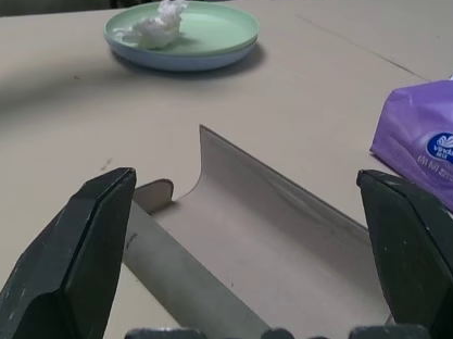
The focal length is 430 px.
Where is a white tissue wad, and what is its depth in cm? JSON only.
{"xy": [155, 32], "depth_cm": 50.3}
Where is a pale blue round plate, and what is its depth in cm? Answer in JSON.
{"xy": [218, 32], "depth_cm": 57.3}
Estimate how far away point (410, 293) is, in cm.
9.2
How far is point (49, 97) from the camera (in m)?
0.416
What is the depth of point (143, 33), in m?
0.501
